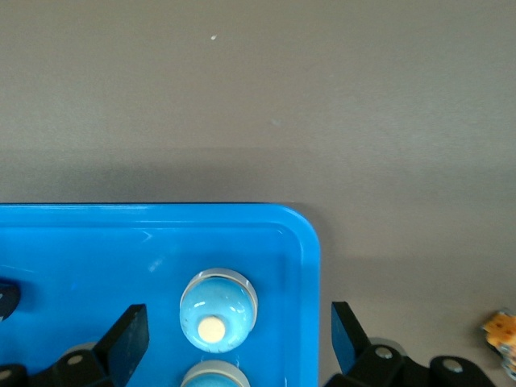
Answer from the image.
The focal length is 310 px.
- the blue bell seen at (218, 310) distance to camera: 22.8 cm
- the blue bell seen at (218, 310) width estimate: 6.1 cm
